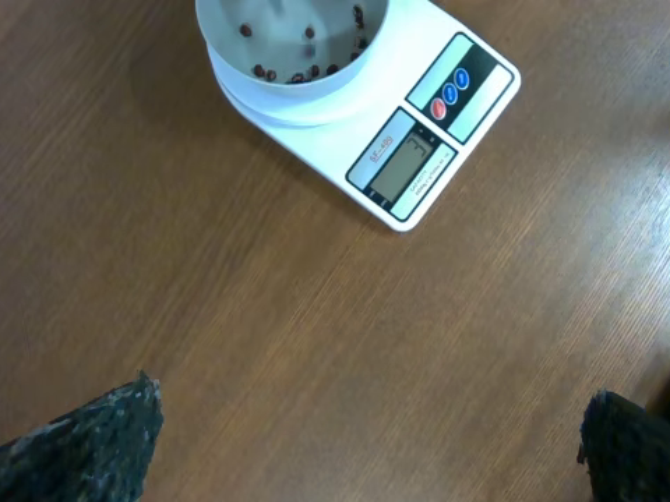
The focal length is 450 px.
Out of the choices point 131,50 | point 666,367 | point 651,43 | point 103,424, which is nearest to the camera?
point 103,424

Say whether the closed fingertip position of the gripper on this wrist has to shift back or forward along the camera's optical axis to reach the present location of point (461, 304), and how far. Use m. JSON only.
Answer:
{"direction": "forward", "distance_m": 0.236}

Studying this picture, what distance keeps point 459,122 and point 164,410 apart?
12.10 inches

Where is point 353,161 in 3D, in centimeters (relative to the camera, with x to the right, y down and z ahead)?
(1.4, -6.5, 32.9)

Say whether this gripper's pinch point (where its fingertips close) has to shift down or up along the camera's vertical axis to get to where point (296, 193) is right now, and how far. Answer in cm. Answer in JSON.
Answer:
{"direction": "up", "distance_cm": 7.8}

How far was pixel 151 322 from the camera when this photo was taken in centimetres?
35.8

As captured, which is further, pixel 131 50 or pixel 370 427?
pixel 131 50

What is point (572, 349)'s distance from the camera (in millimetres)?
317

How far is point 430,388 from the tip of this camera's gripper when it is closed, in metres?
0.250

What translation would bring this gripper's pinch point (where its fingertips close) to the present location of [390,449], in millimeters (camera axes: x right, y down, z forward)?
(32, 111, 232)

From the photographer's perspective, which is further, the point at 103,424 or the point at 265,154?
the point at 265,154

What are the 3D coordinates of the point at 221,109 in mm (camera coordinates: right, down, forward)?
(-89, -112, 369)

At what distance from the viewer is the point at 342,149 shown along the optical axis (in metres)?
0.329

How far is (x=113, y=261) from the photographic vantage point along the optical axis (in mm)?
367

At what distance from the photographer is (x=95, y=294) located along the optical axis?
1.199 feet

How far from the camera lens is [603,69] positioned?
1.099 feet

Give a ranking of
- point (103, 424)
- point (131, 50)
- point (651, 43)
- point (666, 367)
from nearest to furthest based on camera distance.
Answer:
point (103, 424), point (666, 367), point (651, 43), point (131, 50)

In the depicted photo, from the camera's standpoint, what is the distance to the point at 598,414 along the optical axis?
9.0 centimetres

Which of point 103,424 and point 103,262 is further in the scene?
point 103,262

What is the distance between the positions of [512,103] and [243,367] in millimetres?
288

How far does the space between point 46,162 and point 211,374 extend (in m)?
0.216

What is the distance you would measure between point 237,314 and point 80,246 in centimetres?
13.7

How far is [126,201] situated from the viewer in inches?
14.58

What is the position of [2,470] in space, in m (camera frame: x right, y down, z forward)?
(-0.044, 0.029, 0.065)

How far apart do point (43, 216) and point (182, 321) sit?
0.141 m

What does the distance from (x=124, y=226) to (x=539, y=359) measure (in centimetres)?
33.1

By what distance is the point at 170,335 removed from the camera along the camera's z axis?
35.5cm
